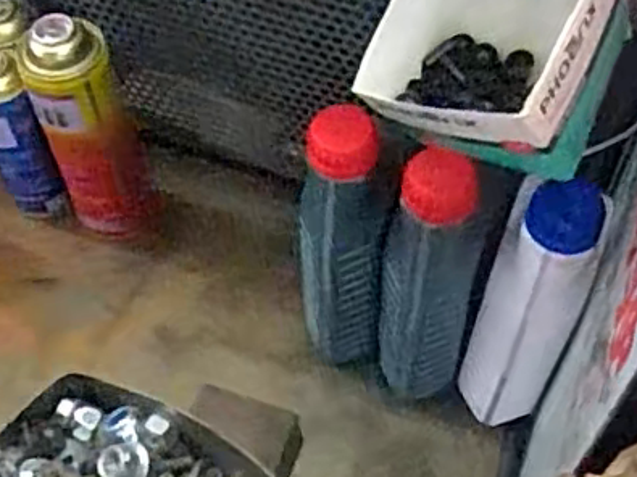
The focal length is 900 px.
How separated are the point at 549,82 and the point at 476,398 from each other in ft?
1.239

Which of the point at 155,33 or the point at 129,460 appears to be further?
the point at 155,33

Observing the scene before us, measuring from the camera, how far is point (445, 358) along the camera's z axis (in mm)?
692

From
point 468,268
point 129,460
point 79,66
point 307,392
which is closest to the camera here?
point 129,460

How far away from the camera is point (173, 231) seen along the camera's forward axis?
0.832 meters

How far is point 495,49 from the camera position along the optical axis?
19.13 inches

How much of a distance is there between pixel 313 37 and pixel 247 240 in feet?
0.670

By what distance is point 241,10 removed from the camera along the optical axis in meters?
0.744

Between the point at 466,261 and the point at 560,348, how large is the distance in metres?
0.097

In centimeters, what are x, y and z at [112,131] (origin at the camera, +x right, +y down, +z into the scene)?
(-16.7, -8.7, 72.8)

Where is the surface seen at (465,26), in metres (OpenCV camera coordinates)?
(0.077, -0.111, 0.468)

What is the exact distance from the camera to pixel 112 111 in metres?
0.712

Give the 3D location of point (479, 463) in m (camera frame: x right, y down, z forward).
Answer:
(0.127, 0.178, 0.706)

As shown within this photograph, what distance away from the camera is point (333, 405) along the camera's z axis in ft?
2.493

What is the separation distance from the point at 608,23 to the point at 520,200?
0.186 meters

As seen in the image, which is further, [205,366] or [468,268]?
[205,366]

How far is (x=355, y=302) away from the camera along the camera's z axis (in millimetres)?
696

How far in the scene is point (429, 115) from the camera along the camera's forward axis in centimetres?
40.3

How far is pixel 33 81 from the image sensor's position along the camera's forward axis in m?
0.688

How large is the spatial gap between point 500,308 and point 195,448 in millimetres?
257

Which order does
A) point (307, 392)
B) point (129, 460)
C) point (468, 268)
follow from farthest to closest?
point (307, 392)
point (468, 268)
point (129, 460)

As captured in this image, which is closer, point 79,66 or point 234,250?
point 79,66

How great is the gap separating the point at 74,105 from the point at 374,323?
28.9cm
